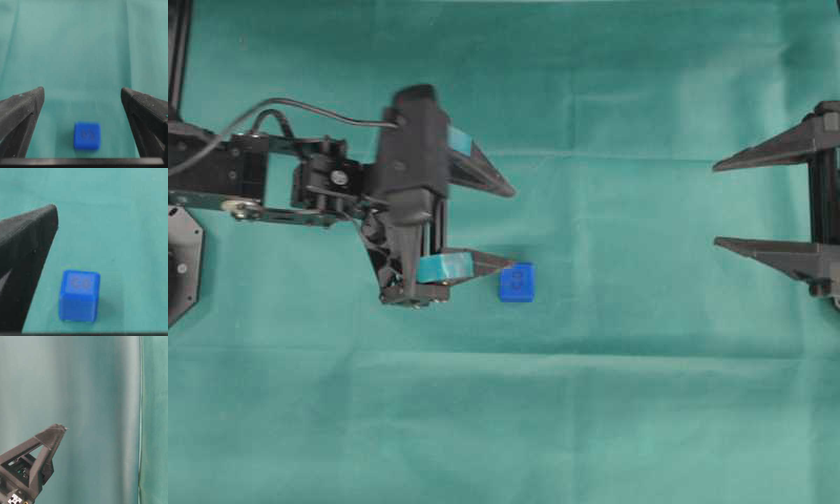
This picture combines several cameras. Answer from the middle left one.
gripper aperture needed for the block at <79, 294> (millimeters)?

Roughly 38mm

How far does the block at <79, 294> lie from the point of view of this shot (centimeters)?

Roughly 40.1cm

